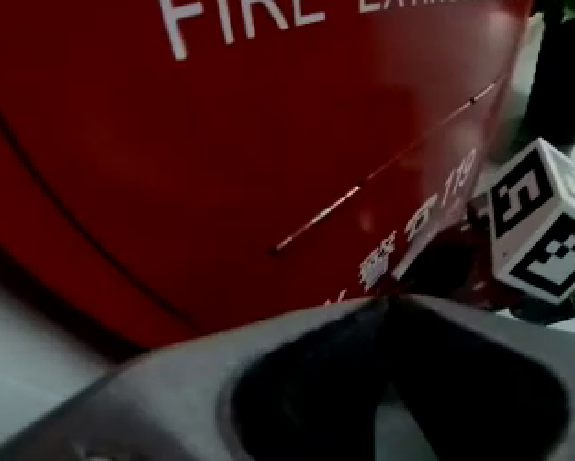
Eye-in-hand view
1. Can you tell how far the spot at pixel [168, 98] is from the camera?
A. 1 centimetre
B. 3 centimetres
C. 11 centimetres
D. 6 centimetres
D.
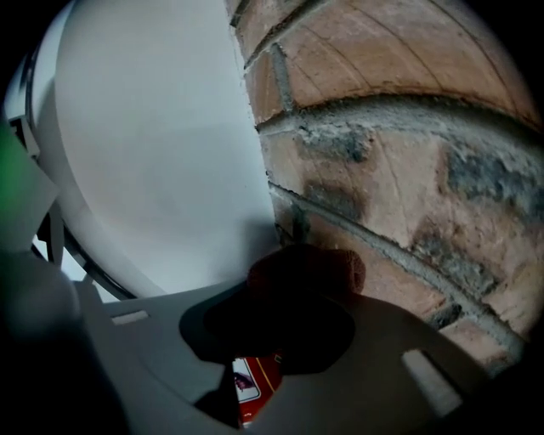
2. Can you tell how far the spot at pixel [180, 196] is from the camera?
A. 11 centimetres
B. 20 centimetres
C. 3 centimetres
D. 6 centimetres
A.
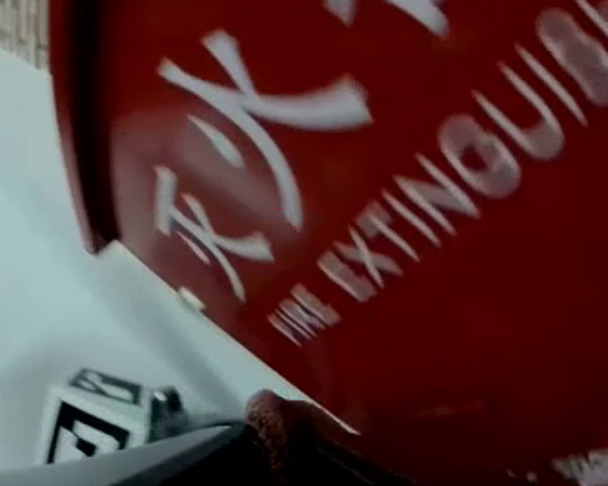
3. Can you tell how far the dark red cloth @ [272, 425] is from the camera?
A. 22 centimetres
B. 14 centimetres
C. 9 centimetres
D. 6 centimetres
C.
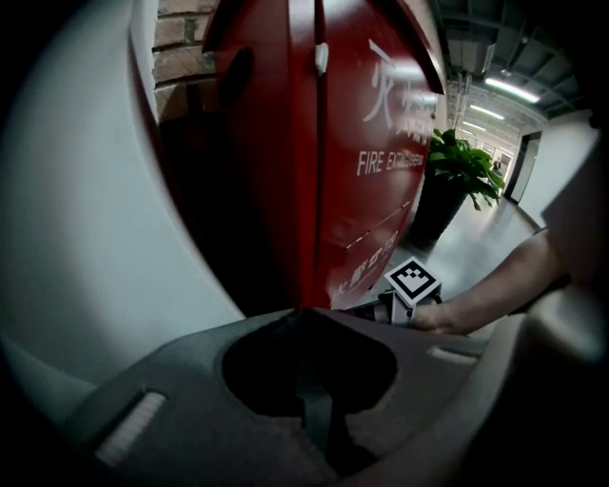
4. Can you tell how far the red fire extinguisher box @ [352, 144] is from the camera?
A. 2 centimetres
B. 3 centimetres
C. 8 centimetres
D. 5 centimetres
C.
